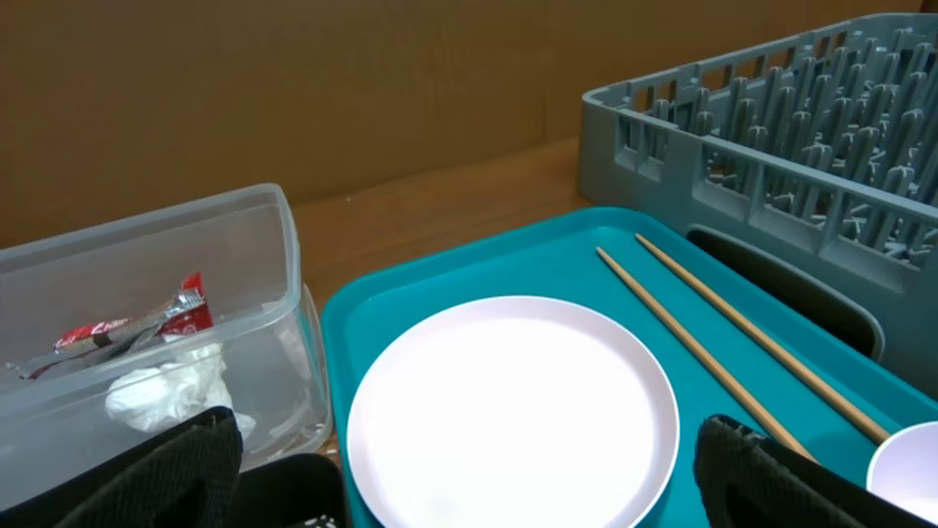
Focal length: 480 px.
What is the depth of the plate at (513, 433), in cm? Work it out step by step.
True size ~ 18.4 cm
Edges: (351, 412), (676, 412)
Size in the image = 676 - 351 = 325 px
Distance = focal length * true size / size in the image = 480 * 18.4 / 325 = 27.2 cm
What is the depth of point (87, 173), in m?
0.505
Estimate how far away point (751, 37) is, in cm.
67.9
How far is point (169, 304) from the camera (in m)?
0.329
